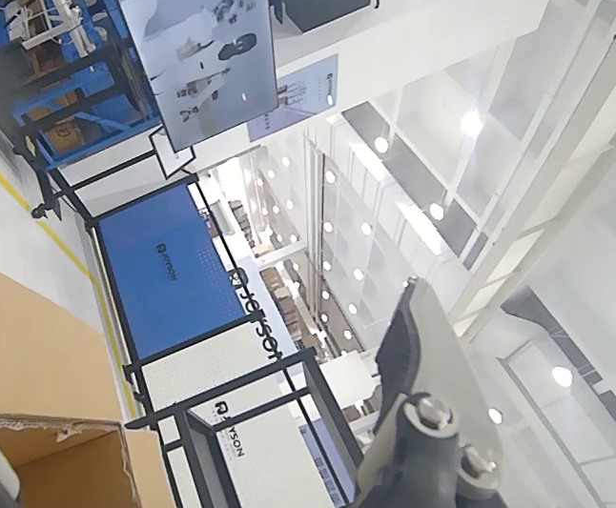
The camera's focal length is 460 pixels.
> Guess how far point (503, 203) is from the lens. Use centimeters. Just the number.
820.9
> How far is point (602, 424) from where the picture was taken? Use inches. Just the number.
360.9
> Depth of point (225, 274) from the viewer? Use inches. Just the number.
141.7
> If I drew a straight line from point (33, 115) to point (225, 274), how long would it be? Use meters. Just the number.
1.828
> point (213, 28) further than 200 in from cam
No
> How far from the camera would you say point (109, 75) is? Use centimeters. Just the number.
271.8
